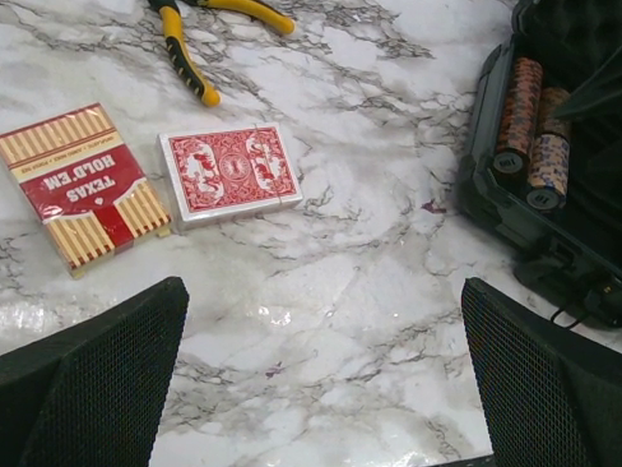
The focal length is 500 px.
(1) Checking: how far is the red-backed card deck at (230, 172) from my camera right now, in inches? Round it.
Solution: 14 inches
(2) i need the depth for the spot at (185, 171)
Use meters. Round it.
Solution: 0.34 meters
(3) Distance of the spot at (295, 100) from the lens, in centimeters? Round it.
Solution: 42 centimeters
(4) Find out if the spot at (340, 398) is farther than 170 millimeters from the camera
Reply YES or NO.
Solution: YES
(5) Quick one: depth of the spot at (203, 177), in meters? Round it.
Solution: 0.35 meters
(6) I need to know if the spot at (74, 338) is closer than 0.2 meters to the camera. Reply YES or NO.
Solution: YES
